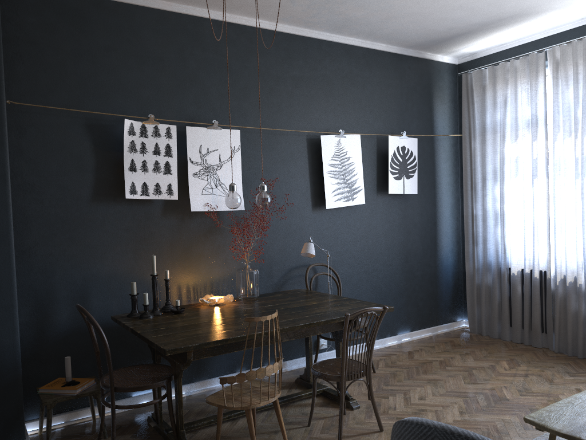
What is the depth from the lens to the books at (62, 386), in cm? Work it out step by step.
Edges: (37, 391), (94, 379)
Actual size across the line of sight ≈ 37.3 cm
Size in the image = √((94 − 37)² + (391 − 379)²) = 58 px
Focal length ≈ 510 px
Depth = focal length × actual size / size in the image = 510 × 37.3 / 58 = 328.0 cm
